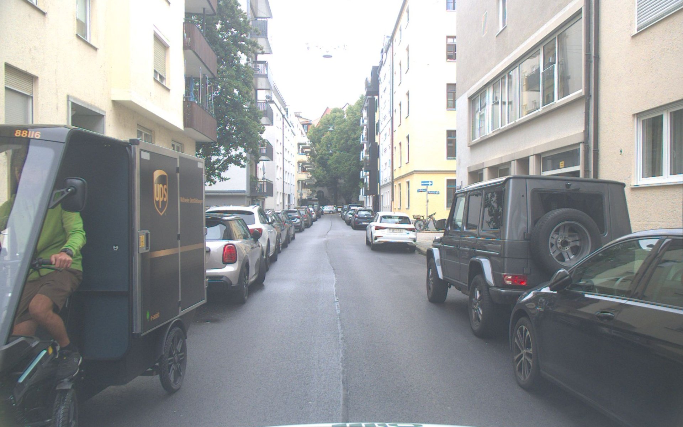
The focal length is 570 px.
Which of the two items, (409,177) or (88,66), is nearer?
(88,66)

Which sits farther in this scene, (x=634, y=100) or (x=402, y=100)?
(x=402, y=100)

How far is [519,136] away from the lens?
17684 millimetres

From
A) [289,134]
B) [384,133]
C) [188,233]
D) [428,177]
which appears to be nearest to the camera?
[188,233]

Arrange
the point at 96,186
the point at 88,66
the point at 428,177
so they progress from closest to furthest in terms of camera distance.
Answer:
the point at 96,186, the point at 88,66, the point at 428,177

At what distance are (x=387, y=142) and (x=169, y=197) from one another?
54.2 m

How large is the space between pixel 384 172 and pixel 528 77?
43.2m

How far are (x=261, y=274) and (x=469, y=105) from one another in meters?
14.7

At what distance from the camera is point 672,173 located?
1008 cm

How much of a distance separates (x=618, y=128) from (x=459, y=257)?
5.22 metres

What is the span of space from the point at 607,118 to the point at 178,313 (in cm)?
1043

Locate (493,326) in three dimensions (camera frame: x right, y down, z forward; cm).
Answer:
(180, 136, 708)

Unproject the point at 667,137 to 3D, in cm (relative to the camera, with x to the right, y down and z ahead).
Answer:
(566, -122, 1014)

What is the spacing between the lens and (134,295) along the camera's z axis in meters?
4.11

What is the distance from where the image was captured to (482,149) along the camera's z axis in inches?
867

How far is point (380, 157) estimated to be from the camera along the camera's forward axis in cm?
6564

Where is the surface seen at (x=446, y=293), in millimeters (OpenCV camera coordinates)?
(1718, 1381, 9934)

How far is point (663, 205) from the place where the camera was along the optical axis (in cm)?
1008

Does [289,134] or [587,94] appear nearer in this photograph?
[587,94]

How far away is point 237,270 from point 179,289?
173 inches

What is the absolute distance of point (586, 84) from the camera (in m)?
12.9

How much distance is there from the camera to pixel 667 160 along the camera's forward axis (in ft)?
33.3

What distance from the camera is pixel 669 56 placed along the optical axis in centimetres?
996
